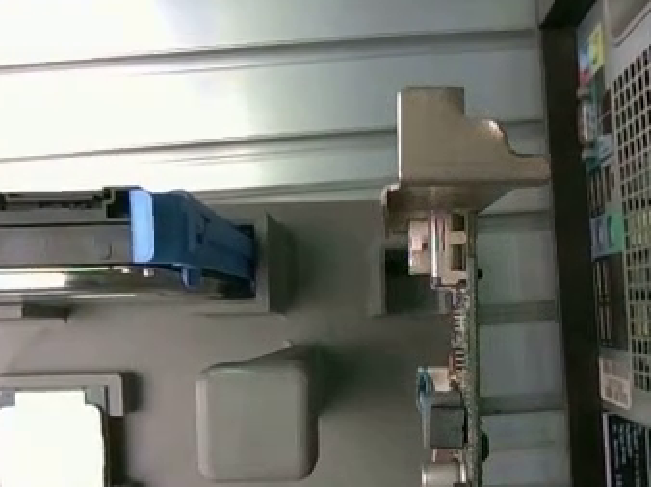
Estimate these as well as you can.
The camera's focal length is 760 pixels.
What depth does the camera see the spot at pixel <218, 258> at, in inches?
9.1 inches
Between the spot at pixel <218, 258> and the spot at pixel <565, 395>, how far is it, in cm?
16.0 centimeters
